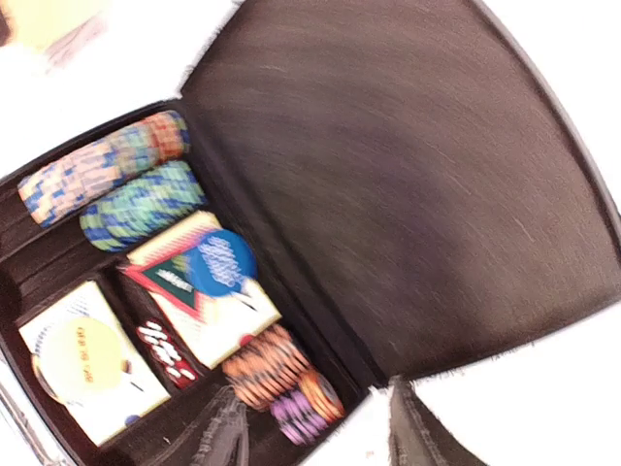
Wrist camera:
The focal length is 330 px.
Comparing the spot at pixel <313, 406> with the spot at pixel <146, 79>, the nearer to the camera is the spot at pixel <313, 406>.
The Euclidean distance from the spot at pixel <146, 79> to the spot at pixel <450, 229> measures 0.294 m.
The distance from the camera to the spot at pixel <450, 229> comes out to 0.178 m.
